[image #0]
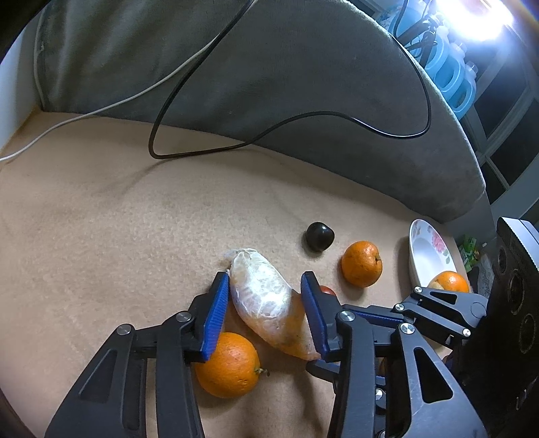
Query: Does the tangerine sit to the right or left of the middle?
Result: Right.
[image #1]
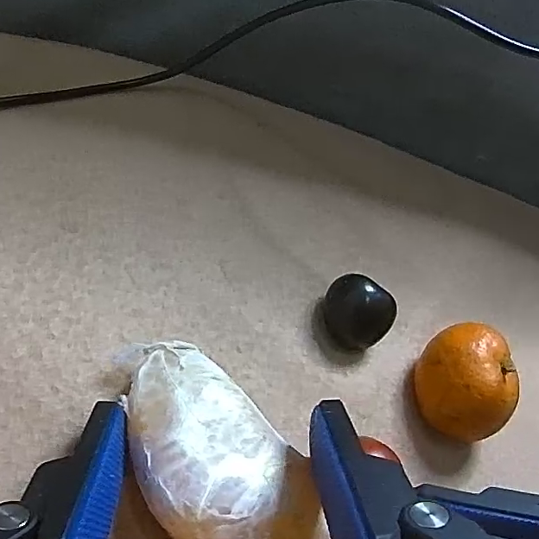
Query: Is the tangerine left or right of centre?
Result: Right.
